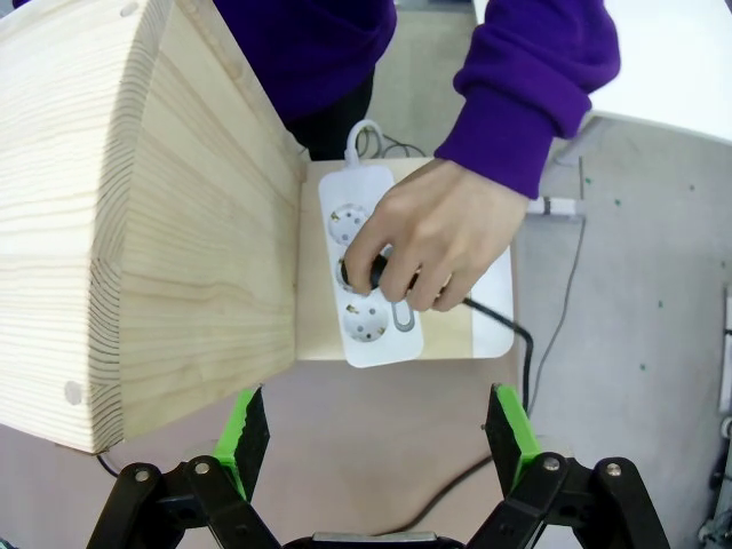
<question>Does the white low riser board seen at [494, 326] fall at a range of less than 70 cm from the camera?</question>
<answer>Yes.</answer>
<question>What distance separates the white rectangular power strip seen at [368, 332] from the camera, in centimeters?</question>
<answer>34.3 cm.</answer>
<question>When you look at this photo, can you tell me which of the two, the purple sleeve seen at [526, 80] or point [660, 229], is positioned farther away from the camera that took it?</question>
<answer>Point [660, 229].</answer>
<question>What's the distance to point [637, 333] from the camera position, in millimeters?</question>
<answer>1252 mm.</answer>
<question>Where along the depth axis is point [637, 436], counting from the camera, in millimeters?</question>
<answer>1218 mm.</answer>
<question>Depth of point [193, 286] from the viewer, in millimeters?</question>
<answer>177 mm.</answer>
